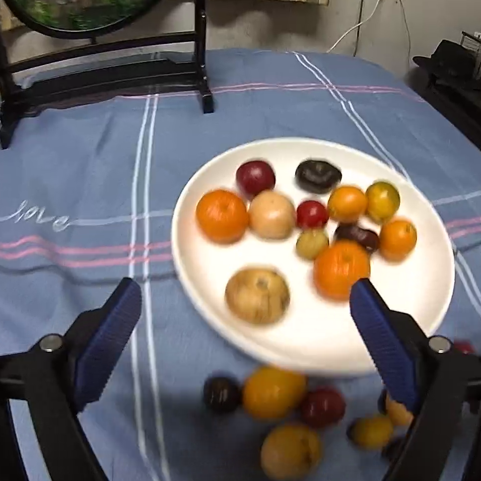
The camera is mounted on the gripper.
1. Tell me how wide the tan round fruit at (257, 294) is. Answer in cm. Leave out the unit.
4.4
2. What depth does the camera see the tan round fruit at (257, 294) at in cm? Leave out the unit.
19.9
